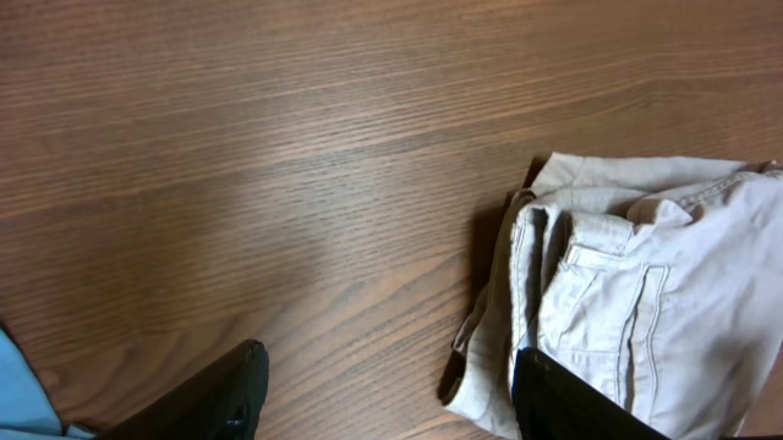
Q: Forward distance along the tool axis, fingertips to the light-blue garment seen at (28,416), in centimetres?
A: The along-axis distance from the fingertips to the light-blue garment seen at (28,416) works out to 7.9 cm.
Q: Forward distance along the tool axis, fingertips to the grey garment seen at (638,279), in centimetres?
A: The along-axis distance from the fingertips to the grey garment seen at (638,279) works out to 18.4 cm.
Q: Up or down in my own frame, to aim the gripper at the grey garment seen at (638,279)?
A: To aim directly at the grey garment seen at (638,279), the end effector must shift, in its own frame, down.
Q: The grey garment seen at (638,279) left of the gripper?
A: no
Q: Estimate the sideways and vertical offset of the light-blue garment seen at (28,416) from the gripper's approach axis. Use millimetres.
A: To line the gripper up with the light-blue garment seen at (28,416) in its own frame, it should move 204 mm left and 124 mm down.
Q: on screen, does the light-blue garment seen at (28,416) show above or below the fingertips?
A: In the photo, the light-blue garment seen at (28,416) is below the fingertips.
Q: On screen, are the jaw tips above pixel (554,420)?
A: Yes.
